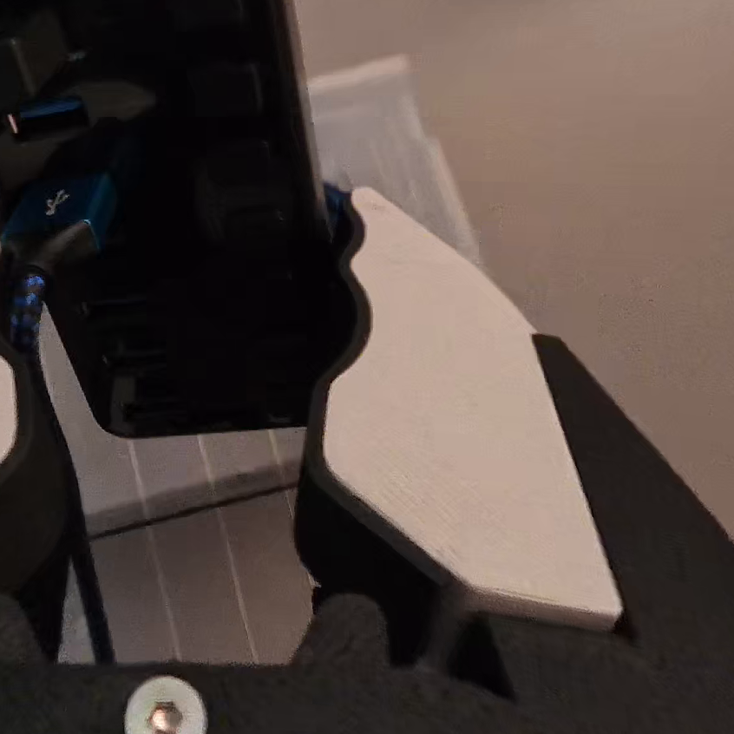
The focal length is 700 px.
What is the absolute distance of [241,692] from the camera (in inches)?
2.22

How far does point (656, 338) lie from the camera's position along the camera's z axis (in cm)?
38.0

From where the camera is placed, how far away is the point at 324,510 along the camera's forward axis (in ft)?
0.250

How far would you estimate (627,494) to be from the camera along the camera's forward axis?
8.2cm

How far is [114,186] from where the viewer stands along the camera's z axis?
0.097 metres

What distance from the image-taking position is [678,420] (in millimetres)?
380

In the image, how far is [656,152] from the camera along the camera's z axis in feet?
1.254

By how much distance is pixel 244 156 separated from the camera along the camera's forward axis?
0.098 m
